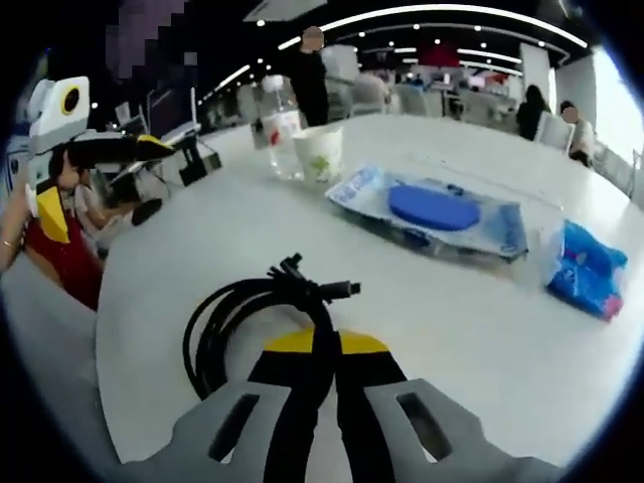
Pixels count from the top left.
Camera distance of the spot at pixel [368, 77]?
A: 45.3 cm
B: 212.9 cm
C: 98.2 cm
B: 212.9 cm
The spot at pixel [300, 195]: how much farther than the spot at pixel [194, 294]?
A: 11.9 cm
B: 24.8 cm
C: 5.7 cm
D: 52.0 cm
A: 11.9 cm
Of the spot at pixel [228, 193] and the spot at pixel [421, 341], which lies nearer to the camera?
A: the spot at pixel [228, 193]
B: the spot at pixel [421, 341]
B: the spot at pixel [421, 341]
If I'm looking through this camera, how far away is the spot at pixel [495, 184]?
A: 78.0 cm
B: 24.2 cm
C: 35.7 cm
D: 52.8 cm
B: 24.2 cm
distance from camera to the spot at pixel [296, 119]?
A: 18.8 cm
B: 29.6 cm
C: 11.9 cm
D: 46.7 cm
B: 29.6 cm
